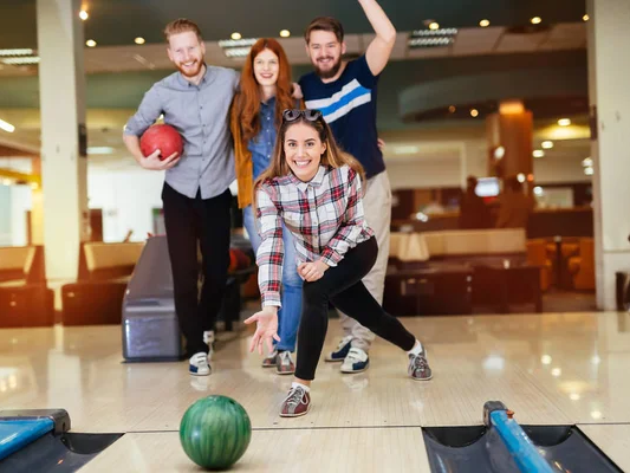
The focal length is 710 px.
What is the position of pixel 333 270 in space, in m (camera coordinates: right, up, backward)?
(0.07, -0.12, -2.45)

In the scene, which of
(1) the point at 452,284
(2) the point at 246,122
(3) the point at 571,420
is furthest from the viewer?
(1) the point at 452,284

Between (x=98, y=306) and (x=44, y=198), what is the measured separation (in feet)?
3.11

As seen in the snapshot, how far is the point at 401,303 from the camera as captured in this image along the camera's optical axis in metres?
5.47

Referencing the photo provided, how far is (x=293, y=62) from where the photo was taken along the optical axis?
316 inches

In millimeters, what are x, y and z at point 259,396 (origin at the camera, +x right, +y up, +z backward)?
(-209, -603, -2670)

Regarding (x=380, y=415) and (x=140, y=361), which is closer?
(x=380, y=415)

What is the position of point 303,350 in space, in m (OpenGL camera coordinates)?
(-0.04, -0.39, -2.41)

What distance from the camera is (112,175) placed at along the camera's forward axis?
746 cm

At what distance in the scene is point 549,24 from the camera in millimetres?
6580

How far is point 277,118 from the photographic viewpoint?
3.11 meters

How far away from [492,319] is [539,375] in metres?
1.93

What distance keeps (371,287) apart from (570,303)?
3.47 m

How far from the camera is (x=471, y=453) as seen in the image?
207 centimetres

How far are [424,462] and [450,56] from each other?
23.9 ft

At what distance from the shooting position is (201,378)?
308 cm

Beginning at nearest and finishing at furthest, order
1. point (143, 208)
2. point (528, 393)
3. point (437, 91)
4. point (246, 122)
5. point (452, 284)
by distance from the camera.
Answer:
point (528, 393)
point (246, 122)
point (452, 284)
point (143, 208)
point (437, 91)

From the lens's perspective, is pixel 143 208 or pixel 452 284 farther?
pixel 143 208

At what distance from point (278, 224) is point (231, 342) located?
1961 millimetres

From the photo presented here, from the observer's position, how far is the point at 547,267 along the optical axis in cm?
787

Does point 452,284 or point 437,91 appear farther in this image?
point 437,91

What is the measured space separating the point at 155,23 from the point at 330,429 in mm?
4618

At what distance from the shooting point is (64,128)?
548cm
